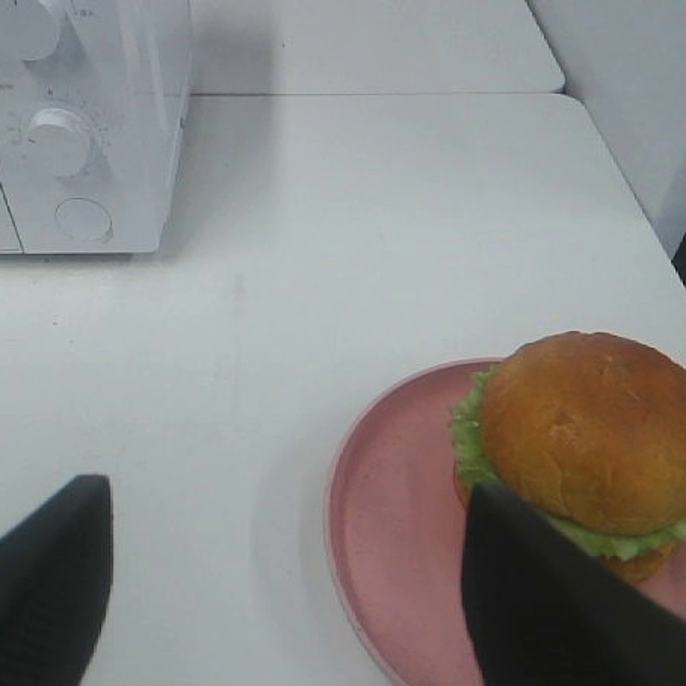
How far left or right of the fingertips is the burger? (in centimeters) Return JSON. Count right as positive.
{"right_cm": 12.3}
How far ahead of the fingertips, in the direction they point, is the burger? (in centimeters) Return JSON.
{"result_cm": 16.1}
